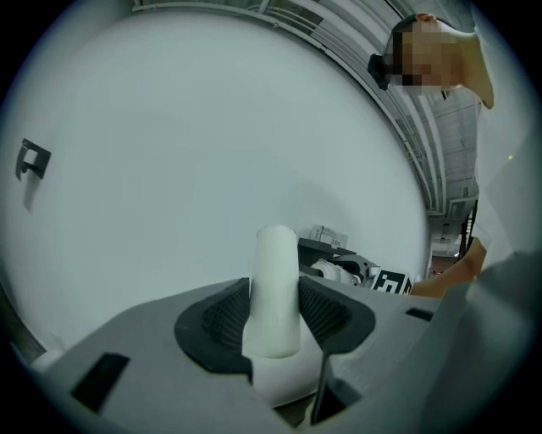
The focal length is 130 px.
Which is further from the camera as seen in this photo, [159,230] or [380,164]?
[380,164]

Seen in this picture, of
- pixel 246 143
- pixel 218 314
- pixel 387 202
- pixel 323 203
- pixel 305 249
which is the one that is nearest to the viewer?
pixel 218 314

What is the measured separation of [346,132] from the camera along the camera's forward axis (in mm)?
519

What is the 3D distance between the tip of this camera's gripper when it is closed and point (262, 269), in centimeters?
1.8

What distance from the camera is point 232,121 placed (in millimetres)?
310

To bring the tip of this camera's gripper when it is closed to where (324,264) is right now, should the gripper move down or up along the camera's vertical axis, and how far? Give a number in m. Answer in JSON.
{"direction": "down", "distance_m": 0.071}

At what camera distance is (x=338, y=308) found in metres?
0.06

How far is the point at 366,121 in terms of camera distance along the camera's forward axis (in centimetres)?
65.4

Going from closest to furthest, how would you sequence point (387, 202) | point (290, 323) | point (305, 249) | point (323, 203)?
point (290, 323)
point (305, 249)
point (323, 203)
point (387, 202)

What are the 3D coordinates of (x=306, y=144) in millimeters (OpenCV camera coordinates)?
(122, -247, 406)

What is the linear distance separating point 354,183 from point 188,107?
672 millimetres

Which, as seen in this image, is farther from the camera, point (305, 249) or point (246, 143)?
point (305, 249)

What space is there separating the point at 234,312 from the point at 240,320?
0.066 ft

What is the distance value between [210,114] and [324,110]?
0.50m

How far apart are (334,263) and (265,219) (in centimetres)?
22.6

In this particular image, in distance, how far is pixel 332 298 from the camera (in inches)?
2.70

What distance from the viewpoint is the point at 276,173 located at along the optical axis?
1.165 ft

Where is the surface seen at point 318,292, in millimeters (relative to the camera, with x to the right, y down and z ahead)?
(34, 58, 84)

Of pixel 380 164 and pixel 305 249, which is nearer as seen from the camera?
pixel 305 249

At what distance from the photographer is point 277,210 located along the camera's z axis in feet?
1.15

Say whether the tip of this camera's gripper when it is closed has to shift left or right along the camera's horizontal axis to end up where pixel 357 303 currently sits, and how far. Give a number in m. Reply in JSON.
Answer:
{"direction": "right", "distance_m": 0.041}

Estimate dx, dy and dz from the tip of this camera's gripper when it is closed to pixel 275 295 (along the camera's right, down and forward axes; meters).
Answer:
(-0.005, 0.017, -0.010)

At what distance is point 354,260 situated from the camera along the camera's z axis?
275 millimetres

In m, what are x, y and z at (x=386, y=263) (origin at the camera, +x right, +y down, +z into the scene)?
(0.741, 0.314, 0.633)

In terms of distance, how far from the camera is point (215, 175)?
0.958ft

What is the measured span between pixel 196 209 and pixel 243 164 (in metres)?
0.16

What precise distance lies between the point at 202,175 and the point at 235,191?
91 millimetres
